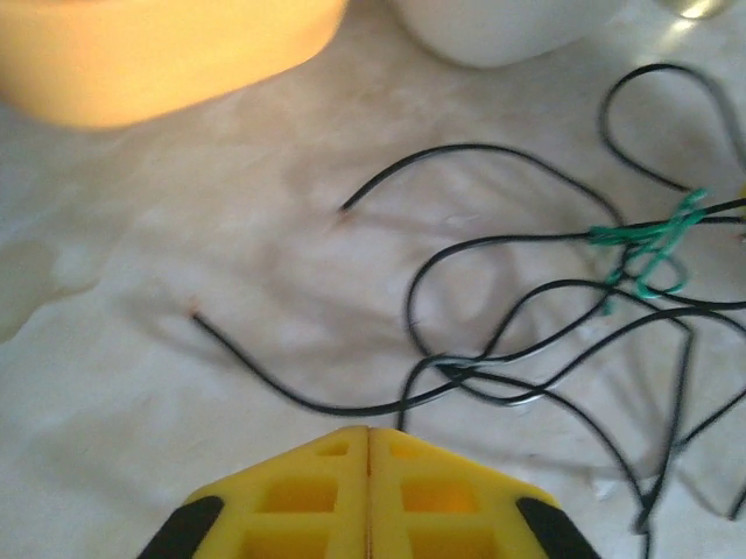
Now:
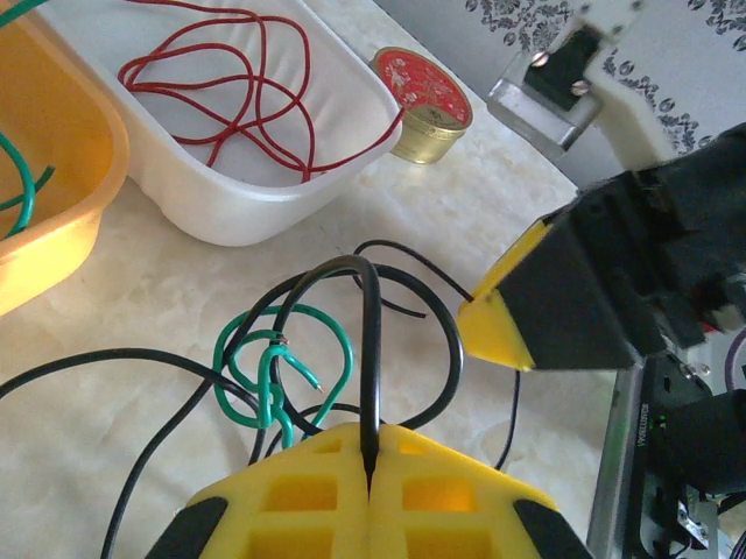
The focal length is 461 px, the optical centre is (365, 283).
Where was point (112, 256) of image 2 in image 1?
[346, 55]
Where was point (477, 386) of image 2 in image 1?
[739, 289]
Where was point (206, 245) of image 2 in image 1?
[441, 62]
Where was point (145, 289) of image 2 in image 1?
[375, 95]
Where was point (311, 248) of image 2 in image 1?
[553, 90]
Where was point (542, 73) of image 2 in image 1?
moved
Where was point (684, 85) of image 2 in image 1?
out of view
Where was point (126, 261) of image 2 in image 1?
[359, 62]
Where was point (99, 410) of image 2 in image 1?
[326, 203]
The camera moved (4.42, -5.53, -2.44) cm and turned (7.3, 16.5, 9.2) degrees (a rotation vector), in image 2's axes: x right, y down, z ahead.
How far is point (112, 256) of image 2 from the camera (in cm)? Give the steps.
Same point in image 1: (346, 55)
Lens distortion: small
Without the rotation = (346, 55) rotated by (-7.3, -16.5, -9.2) degrees = (180, 129)
Shift in y = 129 - 256 = -127 px
Pixels from centre = 129 - 283 = -154 px
Depth = (focal length * move down - pixels from centre * move ahead) / shift = (461 * (-5.53) - (-154) * (-2.44)) / (-127) = (-2549.33 - 375.76) / (-127) = -2925.09 / (-127) = 23.0 cm
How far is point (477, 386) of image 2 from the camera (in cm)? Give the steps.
Same point in image 1: (739, 289)
Lens distortion: small
Without the rotation = (739, 289) rotated by (-7.3, -16.5, -9.2) degrees = (558, 301)
Shift in y = 301 - 386 = -85 px
Pixels from centre = 301 - 283 = 18 px
Depth = (focal length * move down - pixels from centre * move ahead) / shift = (461 * (-5.53) - 18 * (-2.44)) / (-85) = (-2549.33 - (-43.92)) / (-85) = -2505.41 / (-85) = 29.5 cm
